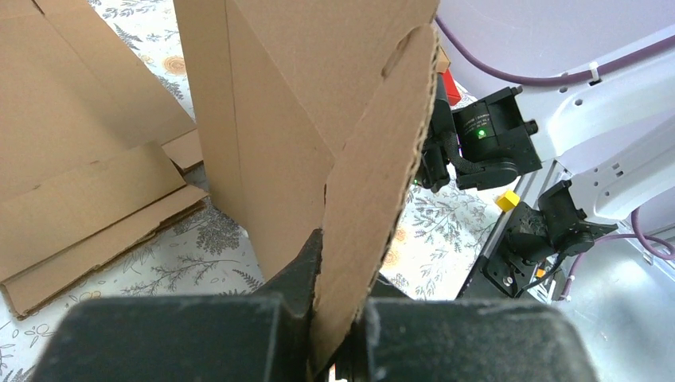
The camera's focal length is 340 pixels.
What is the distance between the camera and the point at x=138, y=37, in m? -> around 0.498 metres
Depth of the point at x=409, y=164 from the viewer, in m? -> around 0.062 metres
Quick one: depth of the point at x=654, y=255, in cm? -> around 70.4 centimetres
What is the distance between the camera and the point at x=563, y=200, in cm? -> around 46.0 centimetres
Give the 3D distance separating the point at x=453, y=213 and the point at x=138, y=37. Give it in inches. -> around 21.7 inches
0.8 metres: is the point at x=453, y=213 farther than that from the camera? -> no
